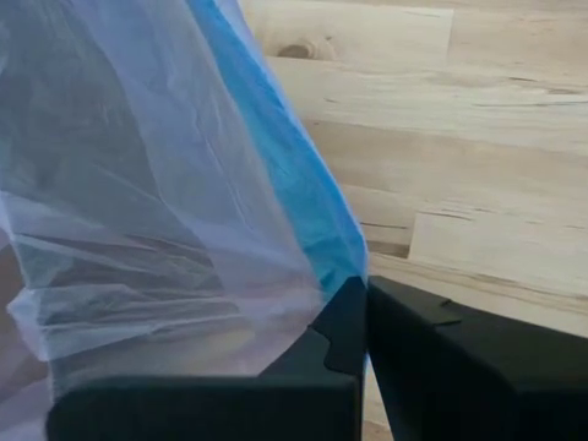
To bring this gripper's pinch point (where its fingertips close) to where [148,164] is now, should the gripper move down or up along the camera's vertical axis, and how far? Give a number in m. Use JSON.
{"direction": "up", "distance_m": 0.054}

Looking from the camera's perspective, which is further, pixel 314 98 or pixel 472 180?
pixel 314 98

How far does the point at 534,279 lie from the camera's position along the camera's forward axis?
25.0 cm

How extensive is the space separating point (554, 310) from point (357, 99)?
7.81 inches

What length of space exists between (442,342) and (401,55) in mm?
264

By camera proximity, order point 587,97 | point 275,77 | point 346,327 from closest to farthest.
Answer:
point 346,327 → point 587,97 → point 275,77

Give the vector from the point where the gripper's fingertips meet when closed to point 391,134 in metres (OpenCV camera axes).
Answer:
(0.051, -0.081, 0.173)

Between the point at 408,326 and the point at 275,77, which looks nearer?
the point at 408,326

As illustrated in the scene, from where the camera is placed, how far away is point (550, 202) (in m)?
0.248

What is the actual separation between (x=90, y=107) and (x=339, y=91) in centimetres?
16.7

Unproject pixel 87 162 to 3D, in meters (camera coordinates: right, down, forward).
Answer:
(-0.129, -0.037, 0.259)

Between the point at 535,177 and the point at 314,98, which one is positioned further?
the point at 314,98

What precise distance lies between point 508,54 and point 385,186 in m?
0.122

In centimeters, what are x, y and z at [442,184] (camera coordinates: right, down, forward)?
(10.4, -2.5, 26.9)

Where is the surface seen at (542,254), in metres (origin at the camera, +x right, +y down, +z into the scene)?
(0.164, 0.022, 0.249)

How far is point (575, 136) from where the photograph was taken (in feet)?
0.800

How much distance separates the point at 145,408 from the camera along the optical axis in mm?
37

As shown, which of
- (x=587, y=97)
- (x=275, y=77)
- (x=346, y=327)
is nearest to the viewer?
(x=346, y=327)

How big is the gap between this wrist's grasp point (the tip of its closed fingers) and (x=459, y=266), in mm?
185

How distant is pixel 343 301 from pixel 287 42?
0.885 feet

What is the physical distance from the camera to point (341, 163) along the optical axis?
0.292 metres

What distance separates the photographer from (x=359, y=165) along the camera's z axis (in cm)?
28.8

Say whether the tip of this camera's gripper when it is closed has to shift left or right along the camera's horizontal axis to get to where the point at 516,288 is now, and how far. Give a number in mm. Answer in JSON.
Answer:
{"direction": "right", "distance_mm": 130}

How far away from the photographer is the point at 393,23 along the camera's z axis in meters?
0.282

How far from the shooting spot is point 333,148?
294 mm

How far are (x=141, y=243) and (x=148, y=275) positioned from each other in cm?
2.1

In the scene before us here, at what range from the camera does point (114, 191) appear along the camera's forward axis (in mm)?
260
